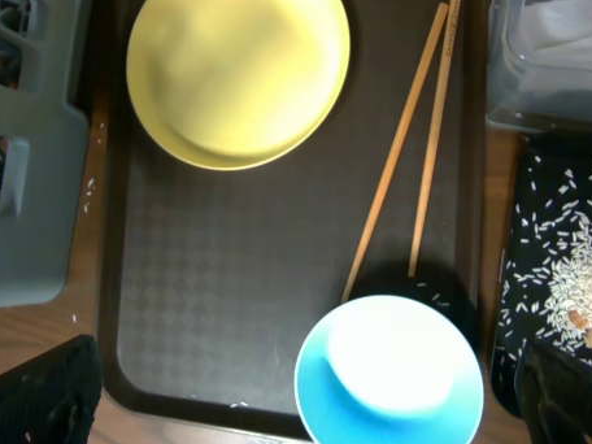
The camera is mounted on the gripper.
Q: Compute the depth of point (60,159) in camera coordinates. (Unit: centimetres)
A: 35.4 cm
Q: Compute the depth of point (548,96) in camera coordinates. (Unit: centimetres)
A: 27.8 cm
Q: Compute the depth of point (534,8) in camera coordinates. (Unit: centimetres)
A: 28.5 cm
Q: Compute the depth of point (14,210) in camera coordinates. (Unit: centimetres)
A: 32.2 cm
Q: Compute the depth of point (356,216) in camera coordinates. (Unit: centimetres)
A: 32.5 cm
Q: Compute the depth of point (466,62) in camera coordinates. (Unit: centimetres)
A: 31.0 cm
